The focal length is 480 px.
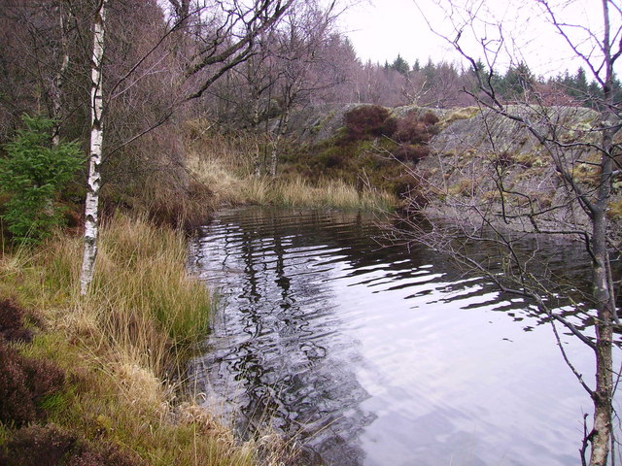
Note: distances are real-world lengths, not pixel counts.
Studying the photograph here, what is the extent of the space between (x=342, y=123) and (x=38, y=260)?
18.4 m

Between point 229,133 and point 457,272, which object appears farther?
point 229,133

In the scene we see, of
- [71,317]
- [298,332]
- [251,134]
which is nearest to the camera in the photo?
[71,317]

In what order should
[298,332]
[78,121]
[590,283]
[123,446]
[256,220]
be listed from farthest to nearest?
1. [256,220]
2. [78,121]
3. [590,283]
4. [298,332]
5. [123,446]

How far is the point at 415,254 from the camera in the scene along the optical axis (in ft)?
32.5

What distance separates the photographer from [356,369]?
15.1 feet

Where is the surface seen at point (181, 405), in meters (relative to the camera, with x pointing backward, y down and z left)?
(-3.44, 1.23, 0.92)

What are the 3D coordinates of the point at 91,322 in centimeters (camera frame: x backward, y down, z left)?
(-451, 84, 204)

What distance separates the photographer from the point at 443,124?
19531 mm

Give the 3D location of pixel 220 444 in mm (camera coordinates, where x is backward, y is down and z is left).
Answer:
(-3006, 1315, 565)

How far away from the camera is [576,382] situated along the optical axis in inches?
169

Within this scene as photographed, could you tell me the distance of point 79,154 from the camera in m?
7.29

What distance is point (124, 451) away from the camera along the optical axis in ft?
8.09

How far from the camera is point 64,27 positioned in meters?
8.08

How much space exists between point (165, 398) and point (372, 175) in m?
16.2

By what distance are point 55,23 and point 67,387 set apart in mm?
7755

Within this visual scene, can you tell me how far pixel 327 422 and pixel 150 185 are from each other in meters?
7.80

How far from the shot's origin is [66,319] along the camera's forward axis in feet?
14.7

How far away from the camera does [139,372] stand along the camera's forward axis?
371cm

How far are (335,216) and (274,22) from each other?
6.08m

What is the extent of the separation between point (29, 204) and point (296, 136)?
60.1 ft

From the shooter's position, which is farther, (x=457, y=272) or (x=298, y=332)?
(x=457, y=272)

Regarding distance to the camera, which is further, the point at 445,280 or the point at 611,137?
the point at 445,280
